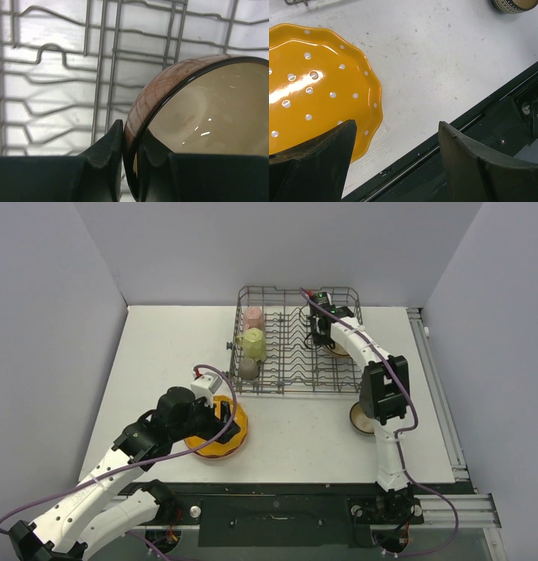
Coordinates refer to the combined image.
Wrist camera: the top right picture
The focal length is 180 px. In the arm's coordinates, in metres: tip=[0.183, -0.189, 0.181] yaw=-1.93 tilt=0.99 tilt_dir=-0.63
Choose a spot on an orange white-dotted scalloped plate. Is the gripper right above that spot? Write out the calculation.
Orange white-dotted scalloped plate: pixel (288, 89)
Where the gripper would land: (368, 118)
Gap right in the image ~ -0.102 m
Gap up in the image ~ 0.038 m
Image right, in the arm's axes = (cos(yaw), sin(yaw)) = (cos(-1.93), sin(-1.93)) = (-0.352, -0.936)
Image up, in the arm's axes = (-sin(yaw), cos(yaw)) = (0.936, -0.352)
Move = gap right * image right + gap up * image up = -0.102 * (-0.352, -0.936) + 0.038 * (0.936, -0.352) = (0.071, 0.082) m
Goal = tip + move = (0.183, -0.189) + (0.071, 0.082) = (0.254, -0.107) m
Distance to move = sqrt(0.071**2 + 0.082**2) = 0.108 m
Lined up (within 0.02 m)? 0.108 >= 0.02, so no
